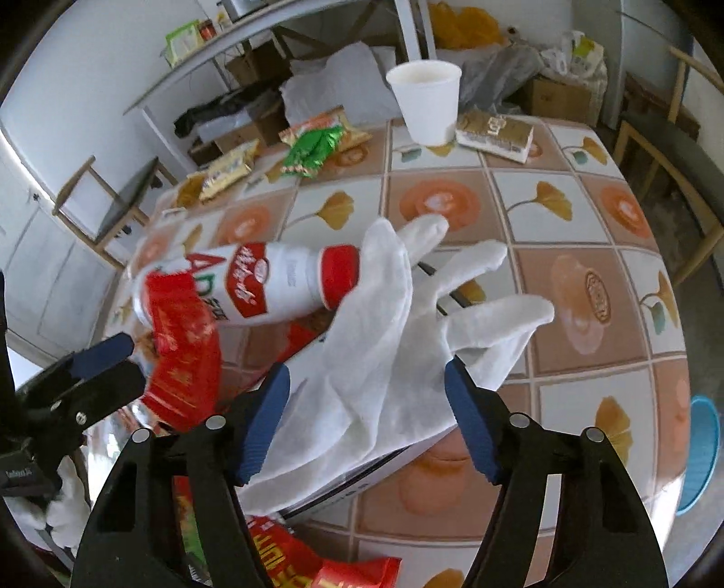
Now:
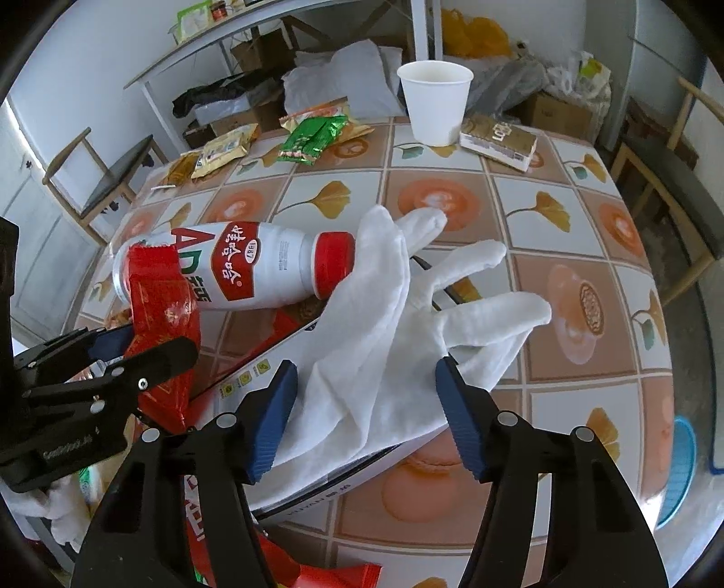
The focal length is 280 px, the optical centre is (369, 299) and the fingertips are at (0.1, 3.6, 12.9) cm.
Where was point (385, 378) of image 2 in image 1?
[392, 384]
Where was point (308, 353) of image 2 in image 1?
[320, 364]
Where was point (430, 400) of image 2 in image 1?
[437, 402]
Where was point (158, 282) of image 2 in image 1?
[176, 306]
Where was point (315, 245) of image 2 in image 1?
[320, 261]
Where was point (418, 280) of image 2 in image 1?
[422, 288]
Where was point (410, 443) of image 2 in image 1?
[420, 443]
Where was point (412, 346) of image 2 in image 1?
[417, 352]
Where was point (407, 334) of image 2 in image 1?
[412, 341]
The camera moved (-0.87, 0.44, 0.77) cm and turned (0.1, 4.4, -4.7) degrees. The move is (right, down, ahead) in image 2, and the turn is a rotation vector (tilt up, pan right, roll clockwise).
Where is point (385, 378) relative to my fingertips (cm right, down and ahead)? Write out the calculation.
Same point in image 1: (392, 384)
Lens distortion: small
Without the rotation = (392, 384) rotated by (-0.1, -4.4, 4.7) degrees = (363, 385)
Disparity in x = 363 - 385 = -22 px
Pixels from centre = 363 - 369 = -6 px
Depth = (focal length * move right - pixels from centre * move ahead) / disparity = (280 * (-0.87) - (-6) * 0.77) / (-22) = (-243.6 - (-4.62)) / (-22) = -238.98 / (-22) = 10.9 cm
Right of the camera = (x - centre x) * depth / focal length = (385 - 369) * 10.9 / 280 = 0.6 cm
Down from the camera = (y - centre y) * depth / focal length = (378 - 299) * 10.9 / 280 = 3.1 cm
Offset = (right, down, depth) - fingertips = (0.6, 3.1, 10.9) - (0.1, 3.6, 12.9) = (0.5, -0.5, -2.0) cm
Between the fingers? yes
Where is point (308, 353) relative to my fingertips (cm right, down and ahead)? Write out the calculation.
Same point in image 1: (320, 364)
Lens distortion: small
Without the rotation = (320, 364) rotated by (-0.1, -4.4, 4.7) degrees = (292, 360)
Disparity in x = 292 - 308 = -16 px
Pixels from centre = 292 - 369 = -77 px
Depth = (focal length * move right - pixels from centre * move ahead) / disparity = (280 * (-0.87) - (-77) * 0.77) / (-16) = (-243.6 - (-59.29)) / (-16) = -184.31 / (-16) = 11.5 cm
Right of the camera = (x - centre x) * depth / focal length = (308 - 369) * 11.5 / 280 = -2.5 cm
Down from the camera = (y - centre y) * depth / focal length = (353 - 299) * 11.5 / 280 = 2.2 cm
Offset = (right, down, depth) - fingertips = (-2.5, 2.2, 11.5) - (0.1, 3.6, 12.9) = (-2.6, -1.4, -1.4) cm
Between the fingers? maybe
